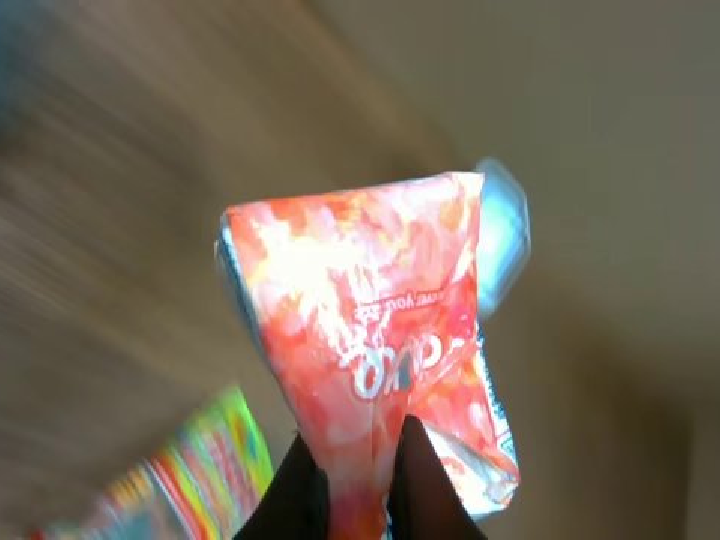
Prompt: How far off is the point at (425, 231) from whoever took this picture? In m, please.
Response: 0.093 m

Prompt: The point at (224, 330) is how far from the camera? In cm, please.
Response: 41.8 cm

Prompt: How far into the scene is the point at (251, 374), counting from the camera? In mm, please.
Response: 427 mm

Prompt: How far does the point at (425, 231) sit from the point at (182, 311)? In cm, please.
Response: 34.6 cm

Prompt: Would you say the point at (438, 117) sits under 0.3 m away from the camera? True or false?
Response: False

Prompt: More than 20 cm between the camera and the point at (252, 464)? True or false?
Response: True

